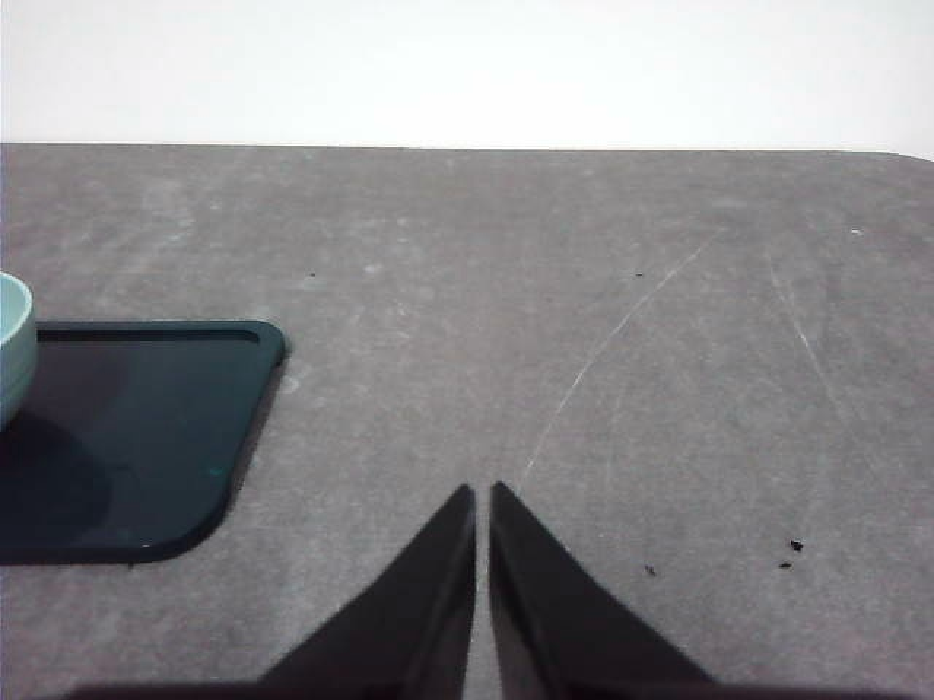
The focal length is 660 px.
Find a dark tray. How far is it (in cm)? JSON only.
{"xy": [124, 441], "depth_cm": 30.0}
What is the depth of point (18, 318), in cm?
29.7
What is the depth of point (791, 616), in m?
0.234
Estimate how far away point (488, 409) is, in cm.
32.8
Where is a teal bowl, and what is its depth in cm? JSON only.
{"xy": [18, 320], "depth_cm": 29.7}
